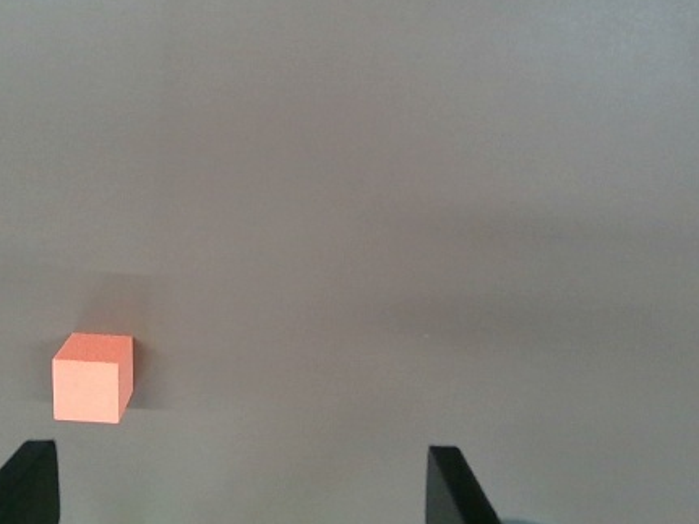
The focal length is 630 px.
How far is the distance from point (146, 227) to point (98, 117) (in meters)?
0.110

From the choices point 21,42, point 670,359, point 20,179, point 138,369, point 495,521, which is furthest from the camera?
point 670,359

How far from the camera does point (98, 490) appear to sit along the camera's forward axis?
66.6 cm

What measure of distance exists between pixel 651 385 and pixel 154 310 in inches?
20.44

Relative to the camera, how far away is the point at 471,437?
69.2cm

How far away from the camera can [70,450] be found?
25.43 inches

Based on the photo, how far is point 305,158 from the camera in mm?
574

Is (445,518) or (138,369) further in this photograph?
(138,369)

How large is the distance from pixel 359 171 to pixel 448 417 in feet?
0.926

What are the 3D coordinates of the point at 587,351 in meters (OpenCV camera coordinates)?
(0.242, 0.090, 0.672)

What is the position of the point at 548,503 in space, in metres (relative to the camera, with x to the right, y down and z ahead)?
(0.219, 0.267, 0.731)

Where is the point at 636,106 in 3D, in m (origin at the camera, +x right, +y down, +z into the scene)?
(0.262, -0.144, 0.593)

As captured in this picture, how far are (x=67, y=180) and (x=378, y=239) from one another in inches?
11.68

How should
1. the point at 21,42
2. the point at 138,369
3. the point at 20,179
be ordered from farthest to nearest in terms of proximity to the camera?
the point at 138,369
the point at 20,179
the point at 21,42

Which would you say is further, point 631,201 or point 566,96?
point 631,201

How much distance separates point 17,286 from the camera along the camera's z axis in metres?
0.581

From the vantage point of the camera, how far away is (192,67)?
53.5 centimetres

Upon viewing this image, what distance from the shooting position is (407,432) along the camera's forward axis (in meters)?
0.681

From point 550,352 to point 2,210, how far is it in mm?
558

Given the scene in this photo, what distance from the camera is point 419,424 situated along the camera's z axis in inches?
26.76

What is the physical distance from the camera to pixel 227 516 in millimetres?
693

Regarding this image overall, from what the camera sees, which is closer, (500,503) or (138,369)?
(138,369)

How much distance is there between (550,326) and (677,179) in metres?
0.184
